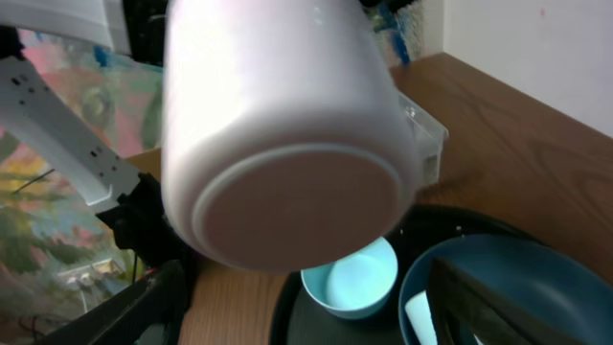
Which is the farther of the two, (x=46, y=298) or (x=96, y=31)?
(x=46, y=298)

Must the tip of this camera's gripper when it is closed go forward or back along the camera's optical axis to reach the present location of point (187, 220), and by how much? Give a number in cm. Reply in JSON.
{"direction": "back", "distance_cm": 2.5}

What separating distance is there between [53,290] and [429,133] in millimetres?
1677

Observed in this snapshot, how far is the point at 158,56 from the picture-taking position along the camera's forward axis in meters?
0.258

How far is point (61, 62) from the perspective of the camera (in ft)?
2.847

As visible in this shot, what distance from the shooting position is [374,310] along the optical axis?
0.365m

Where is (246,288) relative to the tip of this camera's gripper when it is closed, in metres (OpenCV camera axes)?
(-0.084, 0.139, 0.364)

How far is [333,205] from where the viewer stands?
0.236ft

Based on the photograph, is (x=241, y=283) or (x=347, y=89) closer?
(x=347, y=89)

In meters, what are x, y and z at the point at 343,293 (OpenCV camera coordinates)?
(0.052, 0.161, 0.407)

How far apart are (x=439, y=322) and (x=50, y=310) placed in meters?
1.910

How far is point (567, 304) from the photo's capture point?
322 millimetres

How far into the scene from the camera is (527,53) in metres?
0.635

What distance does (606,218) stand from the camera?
1.329ft

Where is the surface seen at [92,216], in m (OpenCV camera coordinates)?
(-0.795, 0.170, 1.161)

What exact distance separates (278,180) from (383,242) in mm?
370

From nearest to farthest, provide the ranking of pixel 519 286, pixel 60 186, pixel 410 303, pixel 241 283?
pixel 410 303, pixel 519 286, pixel 241 283, pixel 60 186

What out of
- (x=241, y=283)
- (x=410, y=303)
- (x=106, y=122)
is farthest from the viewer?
(x=106, y=122)

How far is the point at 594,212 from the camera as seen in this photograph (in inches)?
16.36

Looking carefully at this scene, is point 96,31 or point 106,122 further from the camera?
point 106,122

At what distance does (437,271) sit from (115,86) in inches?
42.07

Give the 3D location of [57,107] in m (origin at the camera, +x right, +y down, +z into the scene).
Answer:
(-0.297, -0.076, 0.371)

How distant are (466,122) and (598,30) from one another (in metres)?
0.233

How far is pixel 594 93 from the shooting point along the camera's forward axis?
52.0 cm

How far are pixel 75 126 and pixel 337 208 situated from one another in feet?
1.428

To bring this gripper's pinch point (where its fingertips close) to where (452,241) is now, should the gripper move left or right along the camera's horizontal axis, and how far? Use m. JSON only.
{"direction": "right", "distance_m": 0.181}

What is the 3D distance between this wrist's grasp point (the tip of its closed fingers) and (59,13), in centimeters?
30.5
